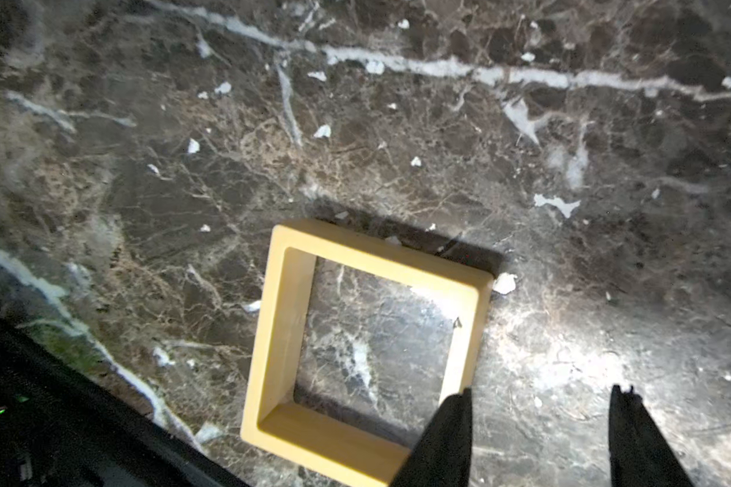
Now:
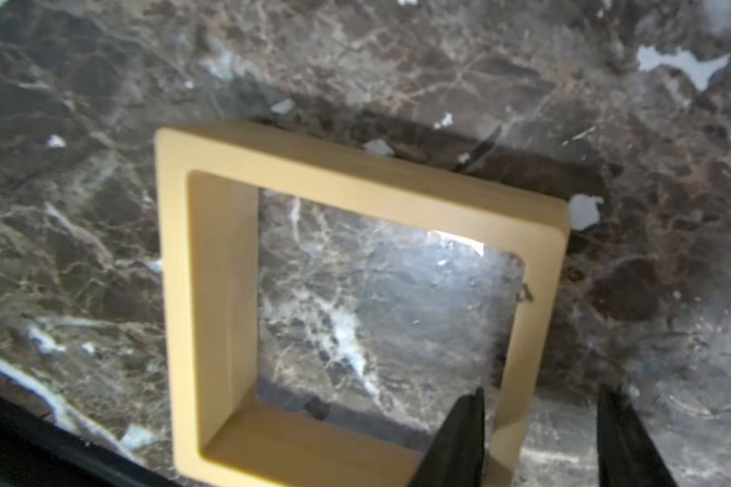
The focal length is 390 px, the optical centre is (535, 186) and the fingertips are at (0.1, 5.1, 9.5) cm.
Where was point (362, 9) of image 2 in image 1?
[391, 167]
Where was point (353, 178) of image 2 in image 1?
[377, 257]
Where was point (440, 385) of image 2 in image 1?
[417, 395]
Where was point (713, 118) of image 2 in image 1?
[574, 233]
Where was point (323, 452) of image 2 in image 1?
[338, 436]
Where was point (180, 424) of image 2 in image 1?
[249, 407]
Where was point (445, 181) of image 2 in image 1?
[429, 261]
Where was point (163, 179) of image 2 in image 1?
[272, 251]
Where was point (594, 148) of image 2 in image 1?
[512, 246]
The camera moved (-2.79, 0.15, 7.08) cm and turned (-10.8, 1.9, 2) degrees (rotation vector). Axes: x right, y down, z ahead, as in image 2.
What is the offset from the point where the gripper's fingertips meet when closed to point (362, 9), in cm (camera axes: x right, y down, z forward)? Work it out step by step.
Same point in image 1: (391, 167)
Lens distortion: small, but non-square pixels can throw off triangulation
Depth by eye ≈ 8.9 cm
Right of the camera ≈ -4.0 cm
Down from the camera ≈ -3.8 cm
Offset = (right, down, depth) - fingertips = (-4.0, -3.8, 8.9) - (0.1, 5.1, 9.5) = (-4.1, -8.9, -0.6) cm
Between the fingers? no
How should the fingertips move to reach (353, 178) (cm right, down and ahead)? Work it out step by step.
Same point in image 1: (377, 257)
Lens distortion: small, but non-square pixels can throw off triangulation
Depth by eye ≈ 7.8 cm
Right of the camera = (x - centre x) × depth / focal length = (353 - 535) × 7.8 / 390 = -3.6 cm
Down from the camera = (y - centre y) × depth / focal length = (178 - 186) × 7.8 / 390 = -0.2 cm
Offset = (right, down, depth) - fingertips = (-3.6, -0.2, 7.8) - (0.1, 5.1, 9.5) = (-3.7, -5.3, -1.7) cm
Between the fingers? no
